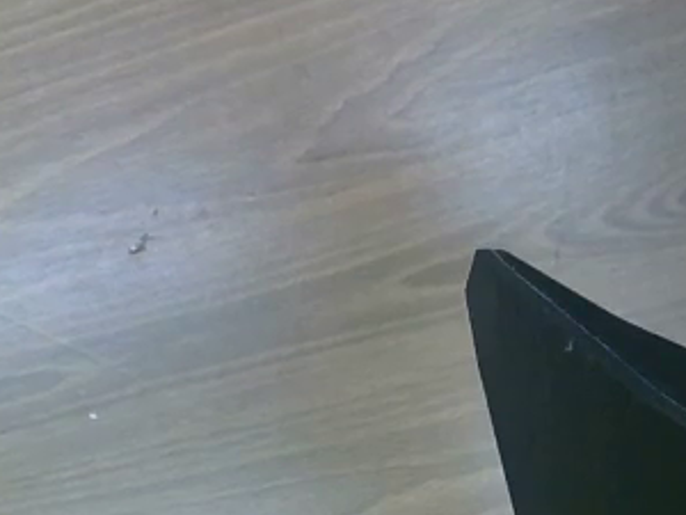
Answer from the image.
From the viewpoint of this photo, the spot at column 673, row 108 is 0.352 m away.
Relative to the camera, the spot at column 277, row 72 sits at a depth of 0.360 m.
The estimated distance from the spot at column 138, row 230 to the spot at column 28, row 456 is 0.108 m.
The camera sees the spot at column 266, row 355 at a depth of 0.370 m.
The range from the camera to the spot at column 138, row 230 is 0.369 m.
